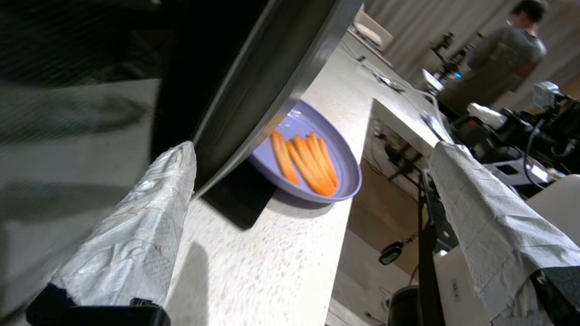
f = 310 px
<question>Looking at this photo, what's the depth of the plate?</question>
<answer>About 442 mm</answer>
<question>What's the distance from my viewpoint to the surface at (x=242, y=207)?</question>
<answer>About 296 mm</answer>
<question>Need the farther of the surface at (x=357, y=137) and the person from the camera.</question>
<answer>The person</answer>
